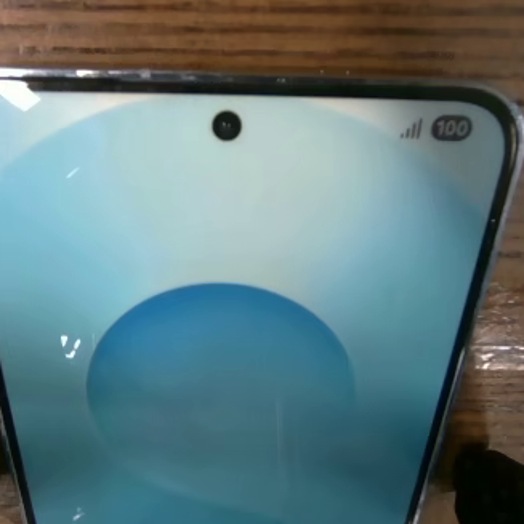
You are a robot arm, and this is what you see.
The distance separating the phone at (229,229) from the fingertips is 4.8 cm.
